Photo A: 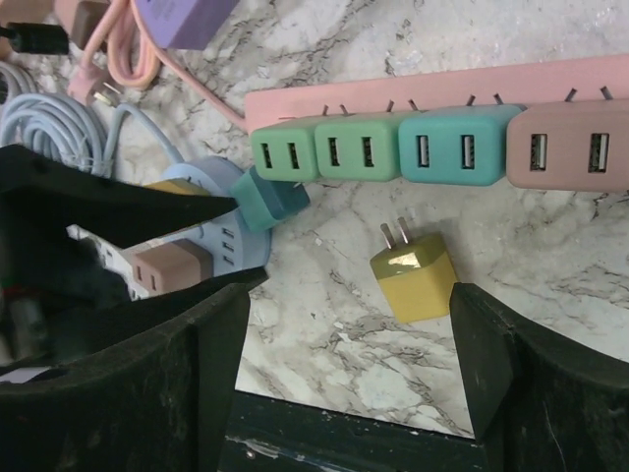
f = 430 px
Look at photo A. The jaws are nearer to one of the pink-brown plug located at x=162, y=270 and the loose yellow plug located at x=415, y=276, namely the loose yellow plug.
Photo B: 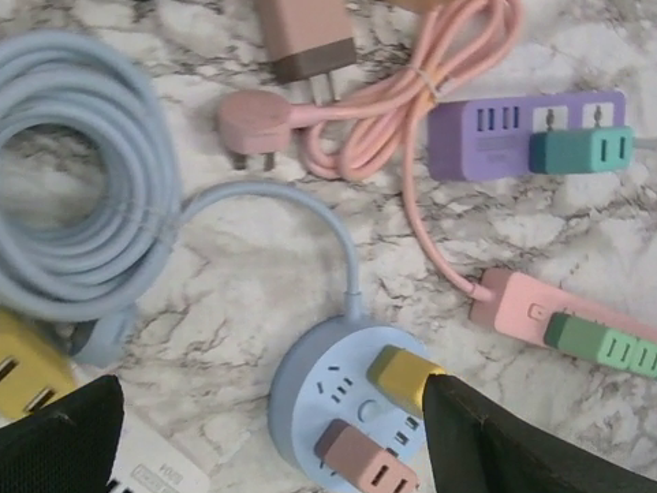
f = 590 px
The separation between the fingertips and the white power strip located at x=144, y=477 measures 17.6 cm.
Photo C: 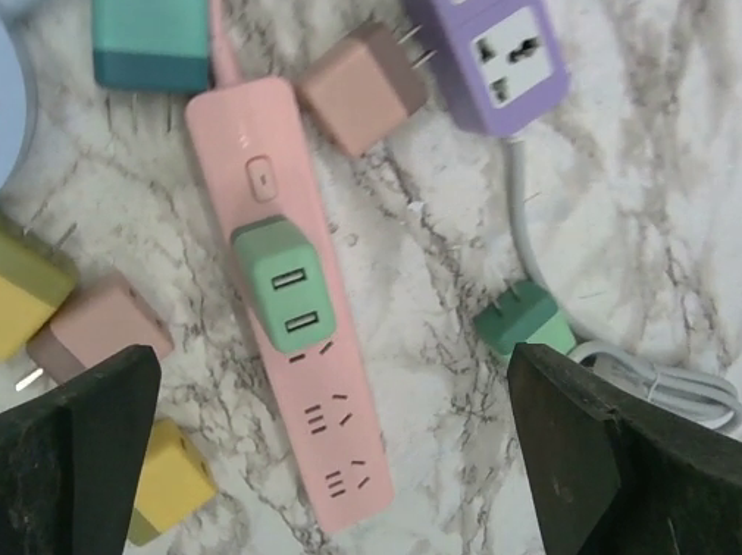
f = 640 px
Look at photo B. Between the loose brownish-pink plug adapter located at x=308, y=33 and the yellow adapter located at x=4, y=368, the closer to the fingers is the yellow adapter.
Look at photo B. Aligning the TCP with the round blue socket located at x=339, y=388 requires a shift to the right.
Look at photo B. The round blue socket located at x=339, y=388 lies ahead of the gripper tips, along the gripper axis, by 10.8 cm.
